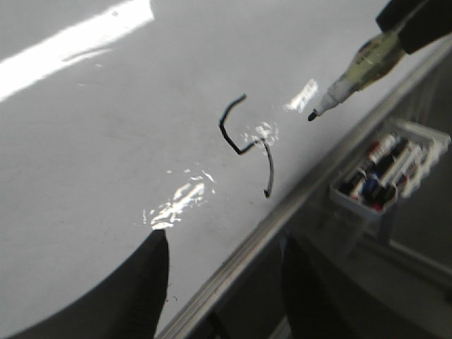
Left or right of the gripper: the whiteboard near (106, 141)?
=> left
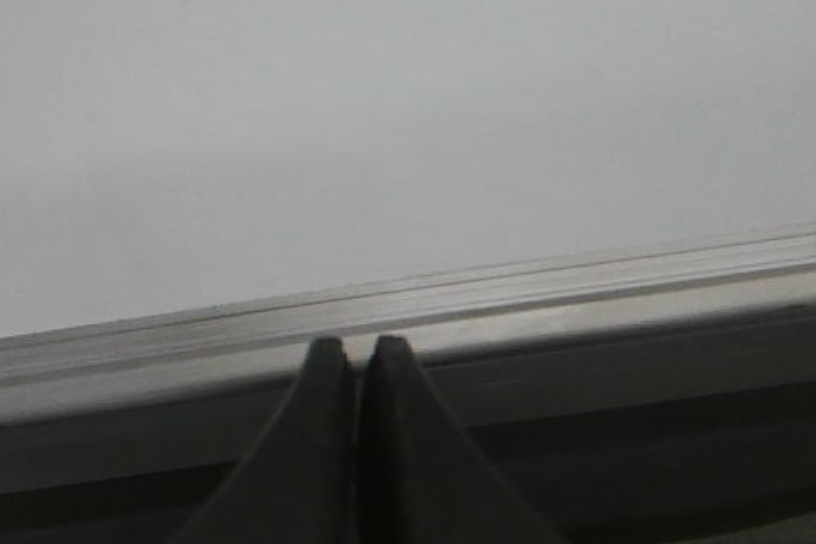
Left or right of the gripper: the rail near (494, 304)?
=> right
